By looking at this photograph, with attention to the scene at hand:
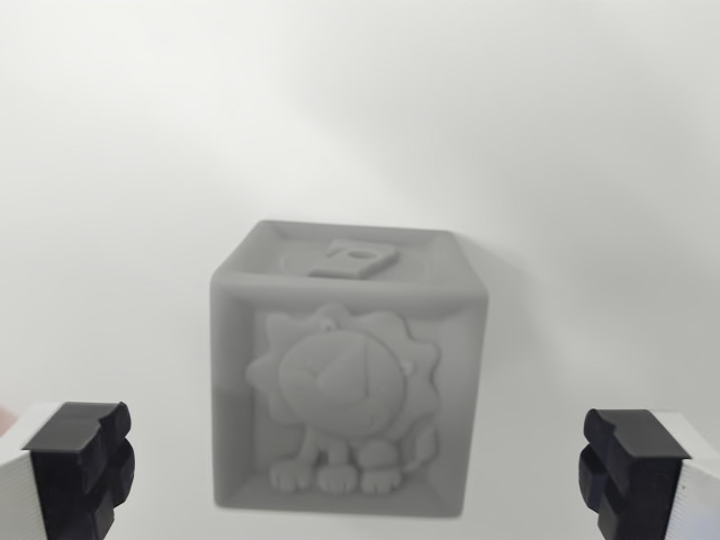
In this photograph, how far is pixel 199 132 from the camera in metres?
0.152

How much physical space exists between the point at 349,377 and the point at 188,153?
0.079 meters

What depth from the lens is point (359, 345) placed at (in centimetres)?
11.5

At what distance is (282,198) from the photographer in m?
0.157

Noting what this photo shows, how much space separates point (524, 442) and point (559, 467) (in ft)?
0.048

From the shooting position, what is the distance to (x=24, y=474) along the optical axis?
0.087m

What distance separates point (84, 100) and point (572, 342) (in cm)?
15.1

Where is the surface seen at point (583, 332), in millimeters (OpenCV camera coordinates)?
(63, 18, 169)

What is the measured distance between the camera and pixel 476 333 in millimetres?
115

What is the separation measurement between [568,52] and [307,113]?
0.069 meters

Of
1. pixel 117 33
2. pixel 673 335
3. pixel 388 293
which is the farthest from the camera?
pixel 673 335

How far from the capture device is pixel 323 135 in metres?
0.153

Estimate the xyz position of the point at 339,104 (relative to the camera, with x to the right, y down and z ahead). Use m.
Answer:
(-0.008, -0.044, 0.150)

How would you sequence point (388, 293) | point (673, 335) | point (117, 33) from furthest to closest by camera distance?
point (673, 335), point (117, 33), point (388, 293)

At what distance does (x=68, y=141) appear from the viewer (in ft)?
0.502

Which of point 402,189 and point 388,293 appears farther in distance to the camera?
point 402,189

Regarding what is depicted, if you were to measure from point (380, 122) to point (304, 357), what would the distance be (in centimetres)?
7.0

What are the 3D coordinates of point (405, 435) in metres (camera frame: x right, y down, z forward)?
(0.008, 0.034, 0.120)

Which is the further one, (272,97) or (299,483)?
(272,97)

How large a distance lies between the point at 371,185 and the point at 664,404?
0.112 meters

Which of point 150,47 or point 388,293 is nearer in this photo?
point 388,293

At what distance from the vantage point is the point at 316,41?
146mm

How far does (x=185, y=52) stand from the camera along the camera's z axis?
0.481 feet
